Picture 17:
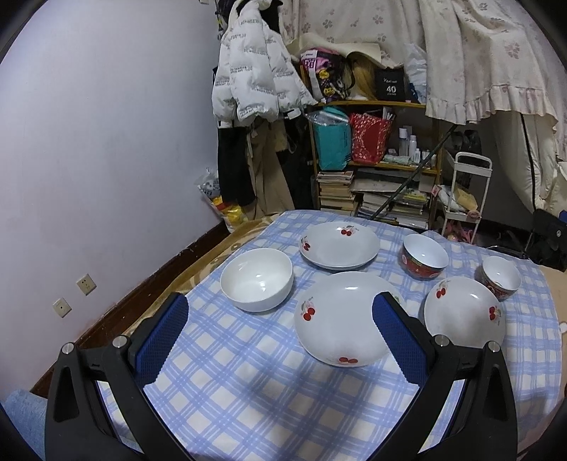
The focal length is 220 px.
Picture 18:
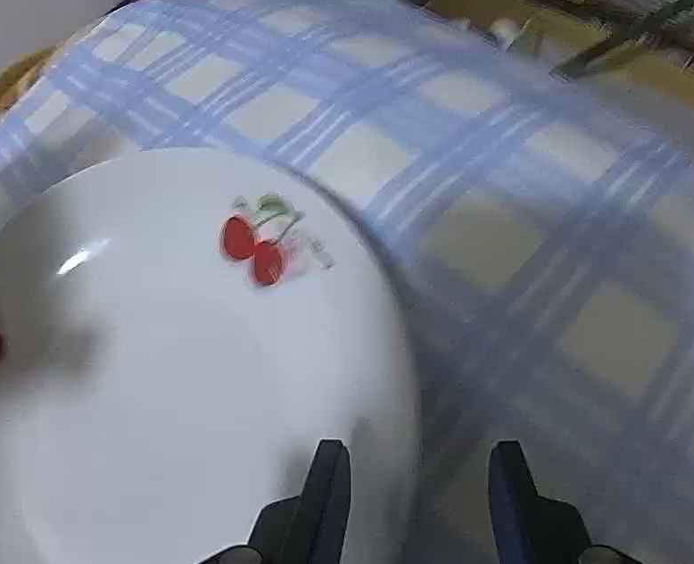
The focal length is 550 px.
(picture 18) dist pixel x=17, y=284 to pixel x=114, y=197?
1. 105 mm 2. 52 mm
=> 2
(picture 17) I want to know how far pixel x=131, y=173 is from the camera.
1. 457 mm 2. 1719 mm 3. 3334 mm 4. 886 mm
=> 4
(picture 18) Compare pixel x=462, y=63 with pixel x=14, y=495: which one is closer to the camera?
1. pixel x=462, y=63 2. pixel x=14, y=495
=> 2
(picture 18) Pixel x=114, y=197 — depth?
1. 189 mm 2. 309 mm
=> 1
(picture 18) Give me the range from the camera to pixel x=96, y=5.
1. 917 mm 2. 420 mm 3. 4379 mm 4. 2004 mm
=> 1
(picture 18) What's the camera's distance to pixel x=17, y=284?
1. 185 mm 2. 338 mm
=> 1
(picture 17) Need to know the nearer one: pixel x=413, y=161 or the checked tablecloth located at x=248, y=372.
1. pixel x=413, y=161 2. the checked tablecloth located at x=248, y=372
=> 2
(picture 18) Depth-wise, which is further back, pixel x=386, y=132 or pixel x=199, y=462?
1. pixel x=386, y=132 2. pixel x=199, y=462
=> 1
